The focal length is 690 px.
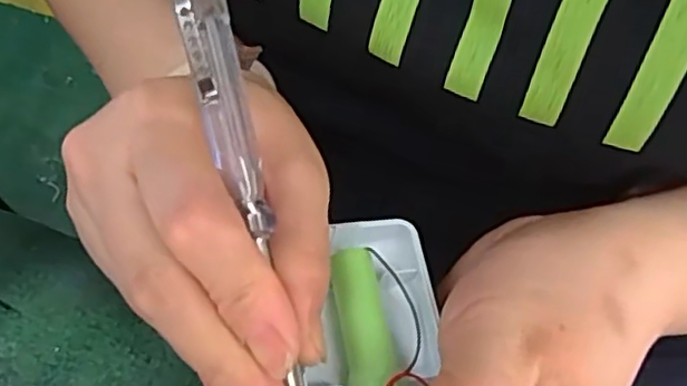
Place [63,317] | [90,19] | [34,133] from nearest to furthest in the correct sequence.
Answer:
[63,317], [90,19], [34,133]

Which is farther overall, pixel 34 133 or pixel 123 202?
pixel 34 133

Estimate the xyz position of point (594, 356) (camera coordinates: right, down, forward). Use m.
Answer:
(0.066, 0.043, 0.189)

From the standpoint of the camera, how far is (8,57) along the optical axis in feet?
3.734

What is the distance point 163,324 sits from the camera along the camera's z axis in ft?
0.576

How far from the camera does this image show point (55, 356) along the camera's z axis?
0.239 m

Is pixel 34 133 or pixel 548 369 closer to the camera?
pixel 548 369

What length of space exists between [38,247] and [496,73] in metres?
0.176

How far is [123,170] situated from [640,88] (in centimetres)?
14.4

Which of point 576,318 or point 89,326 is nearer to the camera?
point 576,318

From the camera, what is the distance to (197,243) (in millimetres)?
164

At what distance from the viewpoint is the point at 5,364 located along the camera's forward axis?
236 mm

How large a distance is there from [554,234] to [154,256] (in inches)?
4.48

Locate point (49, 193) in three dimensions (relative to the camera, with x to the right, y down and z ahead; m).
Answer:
(-0.462, 0.000, 1.057)

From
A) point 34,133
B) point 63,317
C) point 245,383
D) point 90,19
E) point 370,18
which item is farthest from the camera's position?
point 34,133

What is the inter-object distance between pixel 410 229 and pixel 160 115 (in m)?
0.089

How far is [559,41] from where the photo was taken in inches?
8.01

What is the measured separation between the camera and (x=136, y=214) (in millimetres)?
178

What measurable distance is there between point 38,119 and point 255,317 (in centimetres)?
107.2

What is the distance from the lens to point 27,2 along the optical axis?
1.237 metres

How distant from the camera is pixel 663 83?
7.81 inches

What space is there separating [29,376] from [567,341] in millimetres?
178

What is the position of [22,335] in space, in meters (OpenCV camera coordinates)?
(-0.117, 0.052, 0.242)
